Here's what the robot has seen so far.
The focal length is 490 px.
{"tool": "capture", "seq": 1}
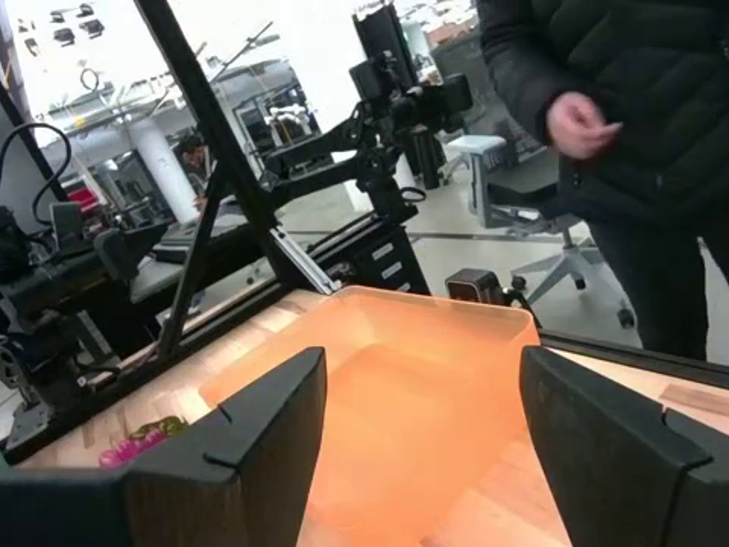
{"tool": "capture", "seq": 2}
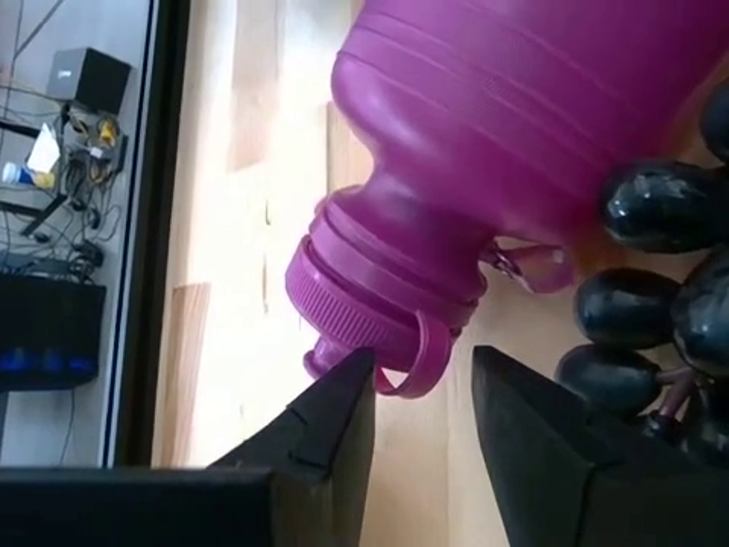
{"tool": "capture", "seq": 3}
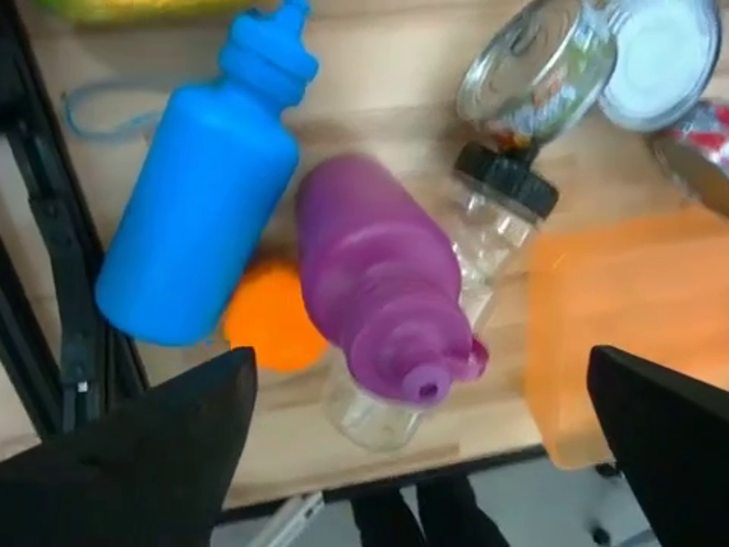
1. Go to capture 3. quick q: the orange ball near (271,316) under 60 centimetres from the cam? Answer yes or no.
Yes.
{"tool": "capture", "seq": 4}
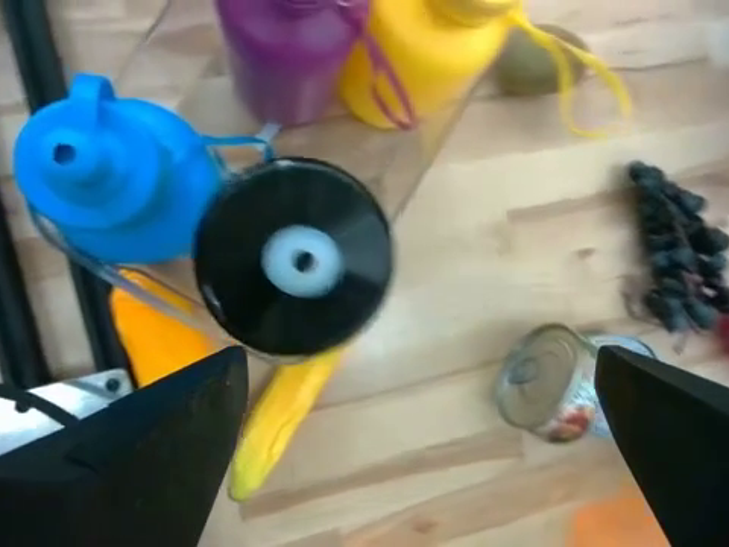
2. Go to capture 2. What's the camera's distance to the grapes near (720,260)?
7.8 centimetres.
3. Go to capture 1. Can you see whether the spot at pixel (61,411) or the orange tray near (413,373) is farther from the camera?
The spot at pixel (61,411) is deeper.
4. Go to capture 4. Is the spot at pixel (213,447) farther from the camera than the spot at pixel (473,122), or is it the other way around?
It would be the spot at pixel (473,122).
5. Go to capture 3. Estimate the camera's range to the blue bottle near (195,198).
The camera is 25.3 centimetres from the blue bottle near (195,198).
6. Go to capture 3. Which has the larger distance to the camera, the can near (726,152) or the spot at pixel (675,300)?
The spot at pixel (675,300) is more distant.
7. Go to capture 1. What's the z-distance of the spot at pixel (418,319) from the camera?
About 44.3 centimetres.
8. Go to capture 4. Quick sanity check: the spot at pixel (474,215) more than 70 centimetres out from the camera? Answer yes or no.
No.
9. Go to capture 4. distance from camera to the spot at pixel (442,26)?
Depth: 22.9 centimetres.
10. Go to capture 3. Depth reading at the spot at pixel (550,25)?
About 25.3 centimetres from the camera.
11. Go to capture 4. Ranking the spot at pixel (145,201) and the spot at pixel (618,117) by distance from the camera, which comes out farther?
I think the spot at pixel (618,117).
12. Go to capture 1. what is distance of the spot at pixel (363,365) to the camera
Estimated at 48.8 centimetres.
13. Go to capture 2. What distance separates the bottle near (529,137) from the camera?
Its depth is about 8.7 centimetres.
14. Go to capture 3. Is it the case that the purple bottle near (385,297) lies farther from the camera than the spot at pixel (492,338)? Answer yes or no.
No.
